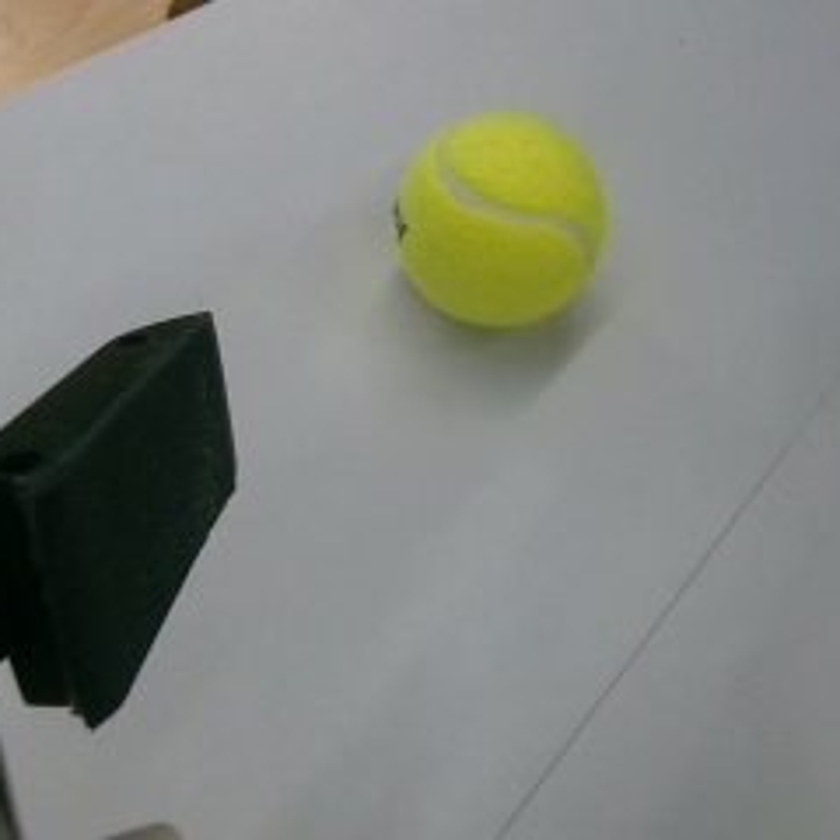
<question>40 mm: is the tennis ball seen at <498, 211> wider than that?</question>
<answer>Yes.</answer>
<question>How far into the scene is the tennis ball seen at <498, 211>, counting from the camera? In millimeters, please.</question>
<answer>213 mm.</answer>
